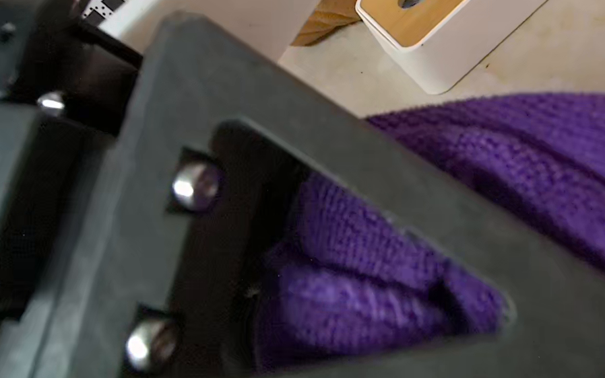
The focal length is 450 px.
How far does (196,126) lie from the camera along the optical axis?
0.225ft

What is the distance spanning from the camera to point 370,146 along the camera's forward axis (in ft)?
0.214

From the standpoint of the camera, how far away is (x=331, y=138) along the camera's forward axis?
0.066 meters

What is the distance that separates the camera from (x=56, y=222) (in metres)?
0.073

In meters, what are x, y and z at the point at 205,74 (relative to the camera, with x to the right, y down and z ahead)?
(-0.014, -0.016, 0.069)

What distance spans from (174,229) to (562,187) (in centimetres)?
5.8

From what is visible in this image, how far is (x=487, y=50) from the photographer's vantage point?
1.257 ft

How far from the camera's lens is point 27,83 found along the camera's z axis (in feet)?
0.261

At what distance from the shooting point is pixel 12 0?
0.085 m

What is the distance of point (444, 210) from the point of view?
0.063 meters

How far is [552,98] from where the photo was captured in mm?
71

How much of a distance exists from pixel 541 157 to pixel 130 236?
62 millimetres

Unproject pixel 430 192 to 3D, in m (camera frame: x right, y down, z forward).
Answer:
(0.018, 0.000, 0.063)

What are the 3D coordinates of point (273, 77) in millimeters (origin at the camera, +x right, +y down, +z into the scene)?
(-4, -16, 68)
